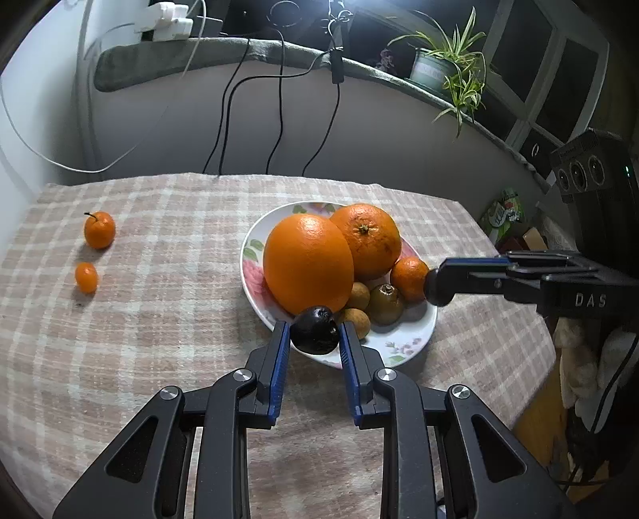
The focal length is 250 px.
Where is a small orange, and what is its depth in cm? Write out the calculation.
Pixel: (409, 272)
Endpoints: (405, 299), (412, 256)
Apparent span = √((412 − 405)² + (299 − 256)²) = 44 px
Real span ≈ 3.7 cm
Depth = focal length × real span ÷ apparent span = 250 × 3.7 ÷ 44 = 21.0 cm
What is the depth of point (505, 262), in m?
0.12
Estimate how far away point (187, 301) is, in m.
0.18
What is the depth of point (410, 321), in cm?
19.5
